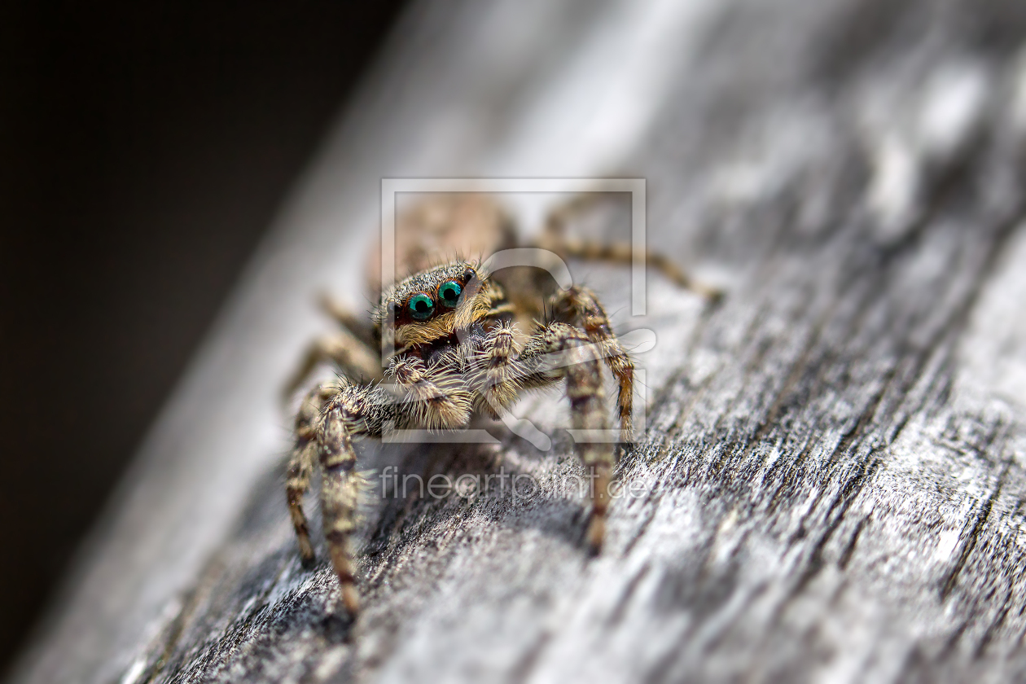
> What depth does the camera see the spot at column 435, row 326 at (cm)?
2.4 cm
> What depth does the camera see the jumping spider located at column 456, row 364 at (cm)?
2.3 cm
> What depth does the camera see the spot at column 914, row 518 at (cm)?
1.6 cm
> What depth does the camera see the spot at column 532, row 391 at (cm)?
2.3 cm
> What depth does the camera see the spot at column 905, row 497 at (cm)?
1.7 cm
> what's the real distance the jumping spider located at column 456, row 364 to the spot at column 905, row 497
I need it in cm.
1.1 cm
